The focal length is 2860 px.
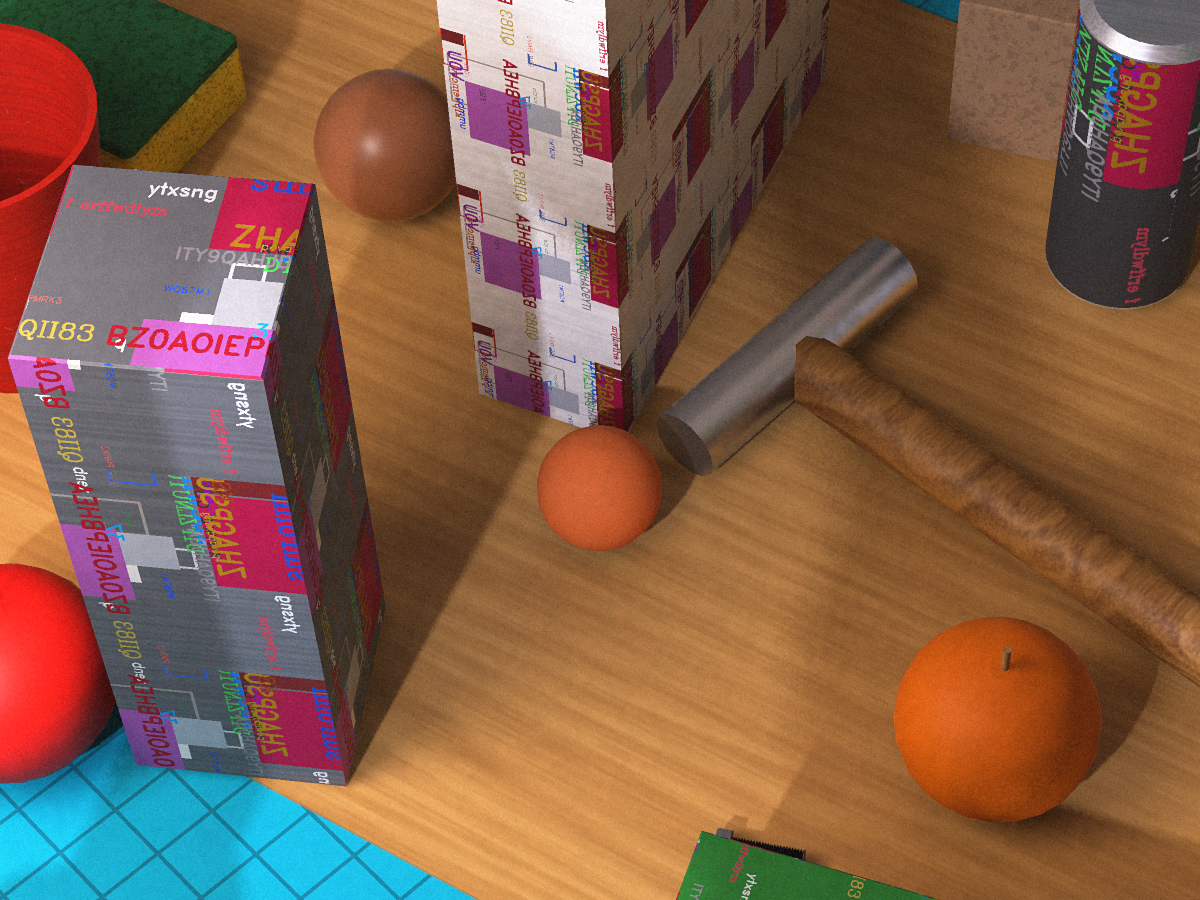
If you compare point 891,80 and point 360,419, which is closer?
point 360,419

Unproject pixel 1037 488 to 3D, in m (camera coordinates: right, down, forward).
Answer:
(0.148, 0.013, 0.967)

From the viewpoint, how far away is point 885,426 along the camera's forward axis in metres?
0.98

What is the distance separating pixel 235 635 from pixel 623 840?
0.15 m

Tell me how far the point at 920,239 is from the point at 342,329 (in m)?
0.22

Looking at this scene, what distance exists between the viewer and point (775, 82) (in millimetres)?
1052

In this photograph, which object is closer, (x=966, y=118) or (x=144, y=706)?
(x=144, y=706)

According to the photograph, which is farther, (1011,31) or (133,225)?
(1011,31)

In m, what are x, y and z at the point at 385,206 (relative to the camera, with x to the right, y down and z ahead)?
(-0.079, -0.090, 1.051)

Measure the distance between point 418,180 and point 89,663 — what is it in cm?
23.7

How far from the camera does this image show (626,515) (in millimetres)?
958

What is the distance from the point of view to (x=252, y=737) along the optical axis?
0.91 m

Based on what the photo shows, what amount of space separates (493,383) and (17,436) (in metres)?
0.17

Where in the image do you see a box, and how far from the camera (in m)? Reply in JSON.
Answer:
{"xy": [206, 466], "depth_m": 0.797}

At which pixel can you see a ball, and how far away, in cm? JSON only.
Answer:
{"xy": [599, 488], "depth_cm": 95.4}

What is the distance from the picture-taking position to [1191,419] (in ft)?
3.32

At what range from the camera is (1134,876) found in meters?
0.90

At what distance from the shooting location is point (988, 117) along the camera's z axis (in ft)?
3.54

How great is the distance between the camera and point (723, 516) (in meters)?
0.99
